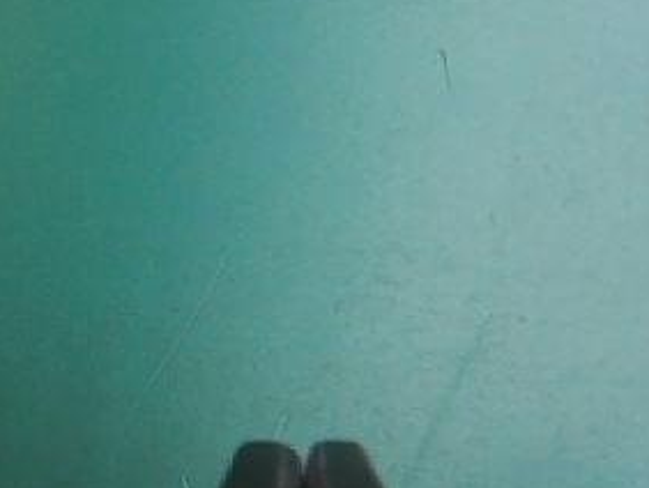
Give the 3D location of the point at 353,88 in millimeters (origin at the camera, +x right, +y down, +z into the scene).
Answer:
(9, -51, 369)

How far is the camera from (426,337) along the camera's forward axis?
0.345 meters

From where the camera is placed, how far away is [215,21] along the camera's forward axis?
0.384m

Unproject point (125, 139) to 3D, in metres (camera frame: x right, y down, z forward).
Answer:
(-0.067, -0.035, 0.379)

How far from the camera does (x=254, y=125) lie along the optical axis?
0.372 metres

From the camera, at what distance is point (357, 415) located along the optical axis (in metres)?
0.343

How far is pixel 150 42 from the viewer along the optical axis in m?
0.386

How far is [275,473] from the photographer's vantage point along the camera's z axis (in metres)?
0.108

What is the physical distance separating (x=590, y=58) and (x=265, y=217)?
113 millimetres

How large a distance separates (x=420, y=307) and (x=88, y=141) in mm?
126

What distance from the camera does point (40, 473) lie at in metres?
0.355

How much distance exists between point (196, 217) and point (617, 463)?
149 millimetres

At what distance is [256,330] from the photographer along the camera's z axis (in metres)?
0.355

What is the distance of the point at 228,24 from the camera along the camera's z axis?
0.382 m

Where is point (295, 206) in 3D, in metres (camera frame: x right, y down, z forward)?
(-0.009, -0.012, 0.363)

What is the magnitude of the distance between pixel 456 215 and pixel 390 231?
0.021m

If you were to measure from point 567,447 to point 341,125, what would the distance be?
0.122 metres

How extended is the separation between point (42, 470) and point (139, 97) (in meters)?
0.126
